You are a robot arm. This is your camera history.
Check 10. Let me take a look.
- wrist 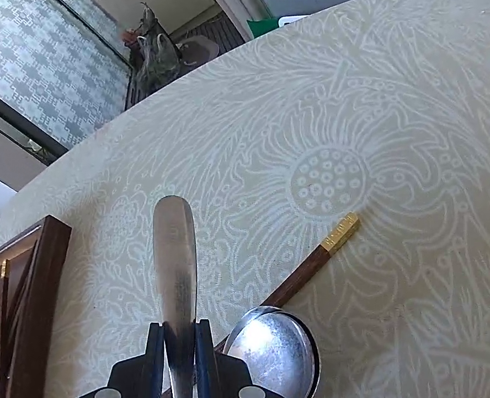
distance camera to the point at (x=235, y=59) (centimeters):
31
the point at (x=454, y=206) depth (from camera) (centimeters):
14
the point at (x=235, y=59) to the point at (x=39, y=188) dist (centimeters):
30
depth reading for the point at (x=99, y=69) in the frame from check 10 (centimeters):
137
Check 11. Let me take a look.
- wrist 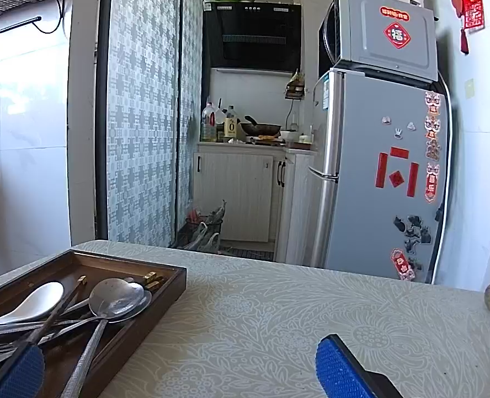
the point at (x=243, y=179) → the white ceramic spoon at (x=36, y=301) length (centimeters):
204
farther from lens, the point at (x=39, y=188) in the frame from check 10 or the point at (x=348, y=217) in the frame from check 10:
point at (x=39, y=188) in the frame from check 10
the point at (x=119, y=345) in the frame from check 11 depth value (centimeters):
24
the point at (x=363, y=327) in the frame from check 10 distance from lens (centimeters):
13
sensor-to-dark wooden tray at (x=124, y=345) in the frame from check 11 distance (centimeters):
25
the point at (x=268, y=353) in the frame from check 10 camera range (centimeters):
12
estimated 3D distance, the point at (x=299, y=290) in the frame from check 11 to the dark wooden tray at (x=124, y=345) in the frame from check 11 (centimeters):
26
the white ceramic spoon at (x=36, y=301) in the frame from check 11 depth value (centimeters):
29
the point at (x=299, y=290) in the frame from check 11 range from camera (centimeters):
45
